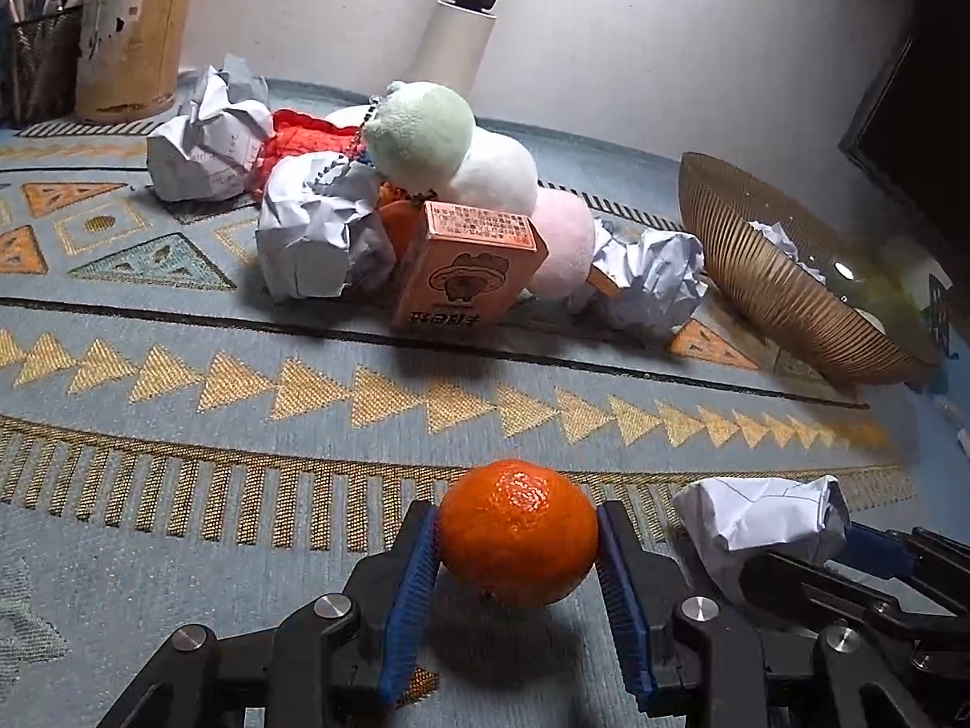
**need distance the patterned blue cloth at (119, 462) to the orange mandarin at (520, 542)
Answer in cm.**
11.9 cm

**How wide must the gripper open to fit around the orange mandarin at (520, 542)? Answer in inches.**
1.5 in

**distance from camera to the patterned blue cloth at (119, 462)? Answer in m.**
0.110 m

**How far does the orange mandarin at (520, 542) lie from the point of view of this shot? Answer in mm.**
99 mm

